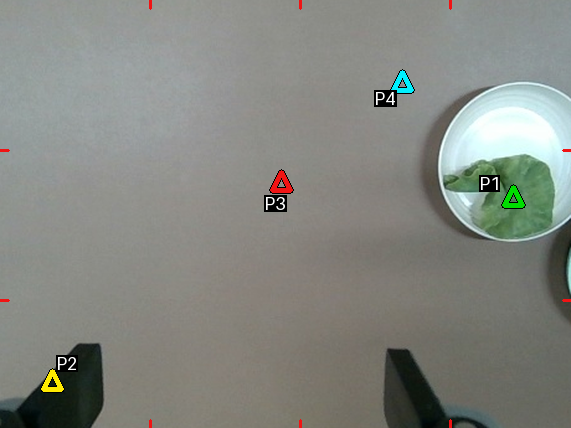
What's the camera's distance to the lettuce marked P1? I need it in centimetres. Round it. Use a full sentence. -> Seen from the camera, the lettuce marked P1 lies at a depth of 61 cm.
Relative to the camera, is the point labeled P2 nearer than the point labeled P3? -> Yes
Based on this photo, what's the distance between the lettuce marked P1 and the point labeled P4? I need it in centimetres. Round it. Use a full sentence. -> The estimated distance from the point labeled P4 to the lettuce marked P1 is 20 cm.
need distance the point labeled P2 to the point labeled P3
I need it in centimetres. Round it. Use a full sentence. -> The 3D distance between the point labeled P2 and the point labeled P3 comes to 50 cm.
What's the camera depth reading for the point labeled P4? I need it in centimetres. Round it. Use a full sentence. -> Relative to the camera, the point labeled P4 sits at a depth of 60 cm.
